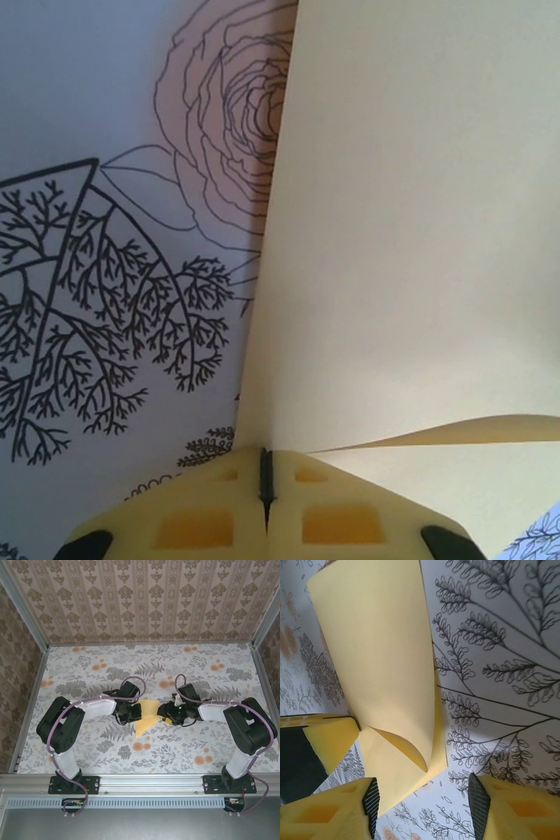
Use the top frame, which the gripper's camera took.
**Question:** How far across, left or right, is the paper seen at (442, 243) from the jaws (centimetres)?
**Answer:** 3.4 to the right

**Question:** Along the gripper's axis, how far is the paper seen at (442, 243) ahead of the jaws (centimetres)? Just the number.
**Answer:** 1.9

